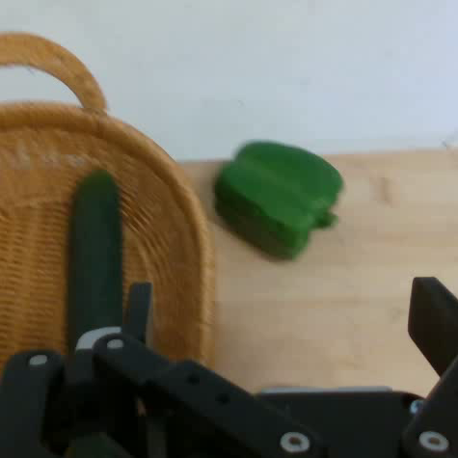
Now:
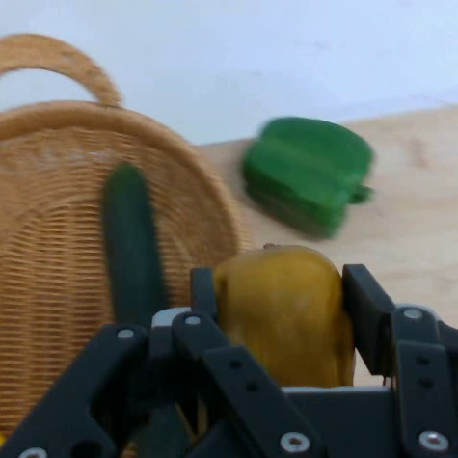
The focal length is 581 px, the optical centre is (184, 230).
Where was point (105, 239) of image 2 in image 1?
[68, 242]
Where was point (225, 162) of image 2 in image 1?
[200, 177]
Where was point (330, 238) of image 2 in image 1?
[292, 260]
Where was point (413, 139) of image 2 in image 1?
[382, 178]
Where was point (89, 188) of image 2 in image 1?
[59, 191]
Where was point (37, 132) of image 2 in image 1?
[13, 127]
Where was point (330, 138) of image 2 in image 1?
[302, 164]
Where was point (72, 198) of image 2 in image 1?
[42, 198]
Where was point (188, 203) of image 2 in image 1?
[157, 215]
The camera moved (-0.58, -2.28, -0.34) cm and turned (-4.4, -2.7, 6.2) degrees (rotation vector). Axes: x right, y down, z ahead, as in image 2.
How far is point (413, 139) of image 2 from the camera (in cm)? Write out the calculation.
Same point in image 1: (382, 178)
Lens distortion: small
With the camera's turn undone = (382, 178) rotated by (4.4, 2.7, -6.2) degrees = (406, 108)
Shift in y = 108 − 139 = -31 px
Pixels from centre = 108 − 230 = -122 px
Depth = (focal length × move down − pixels from centre × move ahead) ÷ shift = (581 × (-2.28) − (-122) × (-0.34)) ÷ (-31) = (-1324.68 − 41.48) ÷ (-31) = -1366.16 ÷ (-31) = 44.1 cm
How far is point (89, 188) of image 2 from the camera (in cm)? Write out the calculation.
Same point in image 1: (59, 191)
Lens distortion: small
With the camera's turn undone = (59, 191) rotated by (4.4, 2.7, -6.2) degrees = (81, 159)
Shift in y = 159 − 188 = -29 px
Pixels from centre = 159 − 230 = -71 px
Depth = (focal length × move down − pixels from centre × move ahead) ÷ shift = (581 × (-2.28) − (-71) × (-0.34)) ÷ (-29) = (-1324.68 − 24.14) ÷ (-29) = -1348.82 ÷ (-29) = 46.5 cm
